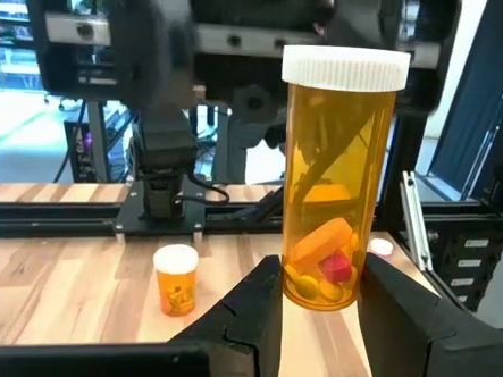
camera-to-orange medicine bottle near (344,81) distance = 0.07 metres
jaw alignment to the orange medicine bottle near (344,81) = Right: 0.00 metres and up: 0.05 metres
